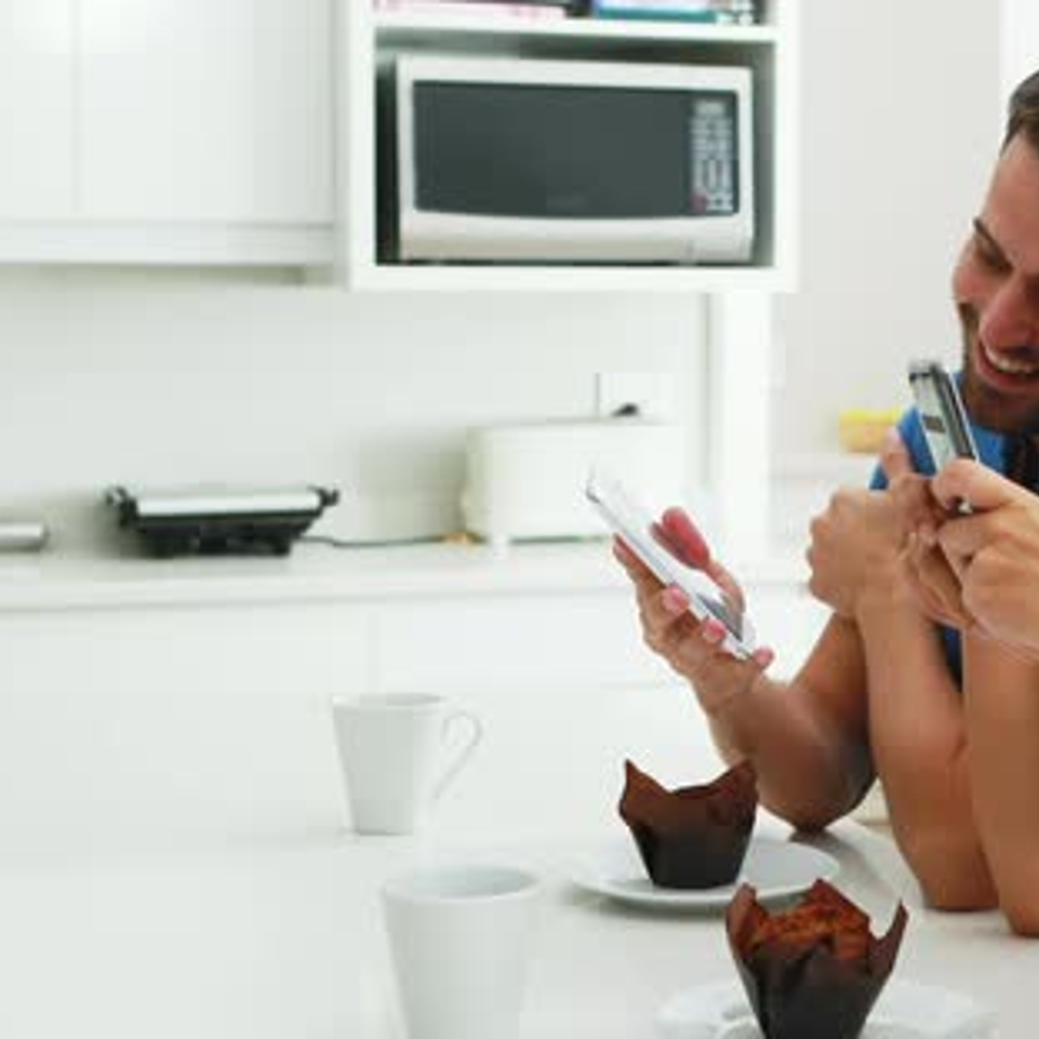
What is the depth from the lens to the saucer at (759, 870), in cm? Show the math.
Edge pixels: (569, 875), (840, 872)
Physical size across the line of sight ~ 18.2 cm
Size in the image = sqrt((840 - 569)**2 + (875 - 872)**2) = 271 px
Focal length ~ 2340 px
Distance from the camera = focal length * physical size / size in the image = 2340 * 18.2 / 271 = 157.2 cm
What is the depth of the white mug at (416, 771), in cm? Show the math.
Edge pixels: (334, 737), (483, 737)
Physical size across the line of sight ~ 10.8 cm
Size in the image = 483 - 334 = 149 px
Distance from the camera = focal length * physical size / size in the image = 2340 * 10.8 / 149 = 169.6 cm
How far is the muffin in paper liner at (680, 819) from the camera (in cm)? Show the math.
Edge pixels: (617, 810), (758, 810)
Physical size across the line of sight ~ 9.2 cm
Size in the image = 758 - 617 = 141 px
Distance from the camera = focal length * physical size / size in the image = 2340 * 9.2 / 141 = 152.7 cm
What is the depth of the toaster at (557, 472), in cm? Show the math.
Edge pixels: (460, 487), (684, 476)
Physical size across the line of sight ~ 36.4 cm
Size in the image = sqrt((684 - 460)**2 + (487 - 476)**2) = 224 px
Distance from the camera = focal length * physical size / size in the image = 2340 * 36.4 / 224 = 380.2 cm
